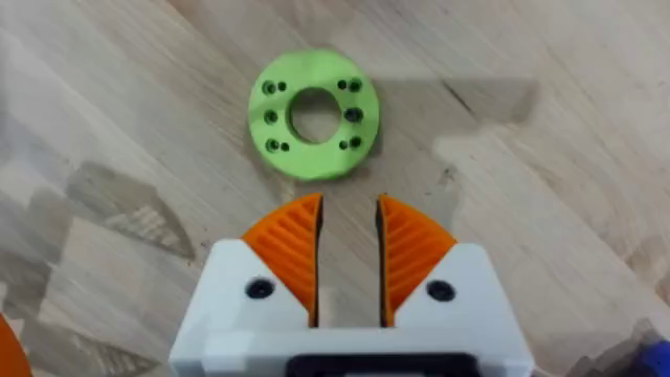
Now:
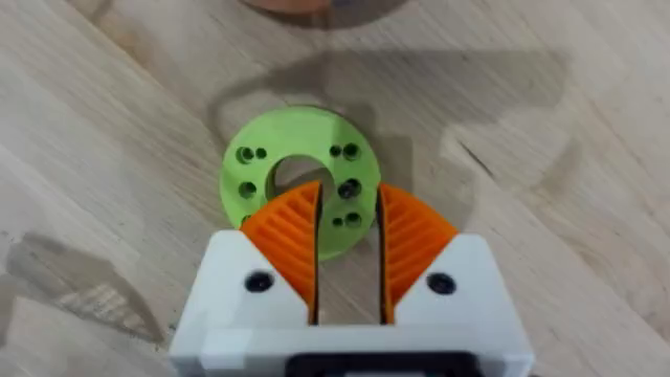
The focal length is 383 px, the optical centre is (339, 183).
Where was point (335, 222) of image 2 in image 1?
[341, 145]
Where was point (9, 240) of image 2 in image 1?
[70, 167]
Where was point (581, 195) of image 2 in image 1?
[544, 127]
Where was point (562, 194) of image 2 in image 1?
[528, 126]
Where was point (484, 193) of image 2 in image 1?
[463, 125]
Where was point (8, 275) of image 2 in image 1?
[67, 199]
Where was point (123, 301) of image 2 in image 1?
[162, 221]
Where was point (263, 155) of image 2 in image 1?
[283, 88]
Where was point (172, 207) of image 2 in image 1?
[206, 138]
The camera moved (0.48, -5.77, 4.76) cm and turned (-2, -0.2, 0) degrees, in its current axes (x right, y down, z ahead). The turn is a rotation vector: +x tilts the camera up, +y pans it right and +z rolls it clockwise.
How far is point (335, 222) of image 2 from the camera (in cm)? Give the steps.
Same point in image 1: (341, 145)
Lens distortion: small
With the camera's turn undone = (341, 145) rotated by (2, 0.2, 0) degrees = (342, 131)
Parallax in y = 131 − 222 = -91 px
Pixels from centre = 131 − 183 = -52 px
Depth = (focal length × move down − pixels from centre × move ahead) ÷ parallax = (383 × (-5.77) − (-52) × 4.76) ÷ (-91) = (-2209.91 − (-247.52)) ÷ (-91) = -1962.39 ÷ (-91) = 21.6 cm
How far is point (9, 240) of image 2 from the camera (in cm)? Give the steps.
Same point in image 1: (70, 167)
Lens distortion: small
With the camera's turn undone = (70, 167) rotated by (2, 0.2, 0) degrees = (71, 154)
Parallax in y = 154 − 240 = -86 px
Pixels from centre = 154 − 183 = -29 px
Depth = (focal length × move down − pixels from centre × move ahead) ÷ parallax = (383 × (-5.77) − (-29) × 4.76) ÷ (-86) = (-2209.91 − (-138.04)) ÷ (-86) = -2071.87 ÷ (-86) = 24.1 cm
